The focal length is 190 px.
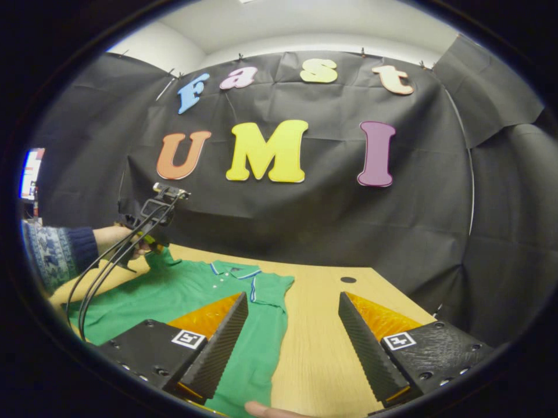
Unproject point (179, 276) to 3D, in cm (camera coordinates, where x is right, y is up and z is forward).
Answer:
(-29.7, -21.9, 45.8)

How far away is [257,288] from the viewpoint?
0.456 m

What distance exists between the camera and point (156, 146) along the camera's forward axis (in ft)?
2.851

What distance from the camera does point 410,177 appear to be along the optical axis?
0.605 m

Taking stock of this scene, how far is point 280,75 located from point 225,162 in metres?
0.630

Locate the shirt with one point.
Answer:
(195, 290)

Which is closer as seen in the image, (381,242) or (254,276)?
(254,276)

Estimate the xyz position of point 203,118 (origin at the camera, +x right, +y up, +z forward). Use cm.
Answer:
(-43.4, 57.0, 85.9)

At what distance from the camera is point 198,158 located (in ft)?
2.723

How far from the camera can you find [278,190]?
747 millimetres

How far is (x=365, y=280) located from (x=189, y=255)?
2.217 feet

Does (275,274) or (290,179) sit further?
(290,179)

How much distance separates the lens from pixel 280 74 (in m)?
0.762

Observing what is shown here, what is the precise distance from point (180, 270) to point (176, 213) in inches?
16.90

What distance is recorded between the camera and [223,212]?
2.565 feet

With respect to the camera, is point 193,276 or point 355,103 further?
point 355,103

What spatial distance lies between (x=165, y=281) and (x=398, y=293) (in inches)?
26.36

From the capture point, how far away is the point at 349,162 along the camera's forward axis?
676mm
